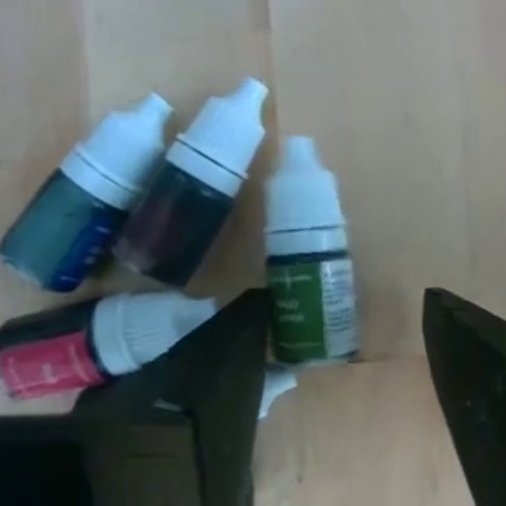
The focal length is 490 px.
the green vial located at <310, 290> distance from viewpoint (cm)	9.8
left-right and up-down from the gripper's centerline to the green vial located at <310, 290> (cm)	1.0 to the left, 1.0 up
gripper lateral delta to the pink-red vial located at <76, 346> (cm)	5.9 to the left
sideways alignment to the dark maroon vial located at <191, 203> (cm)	3.5 to the left
